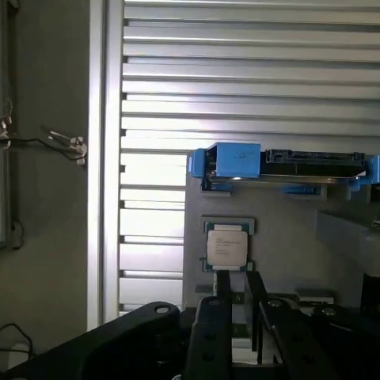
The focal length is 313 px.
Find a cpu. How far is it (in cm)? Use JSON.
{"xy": [227, 246], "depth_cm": 32.9}
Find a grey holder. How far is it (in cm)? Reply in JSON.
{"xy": [282, 229], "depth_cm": 34.0}
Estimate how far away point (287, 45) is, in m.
0.336
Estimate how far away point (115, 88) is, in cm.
34.3
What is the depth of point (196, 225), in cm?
34.3
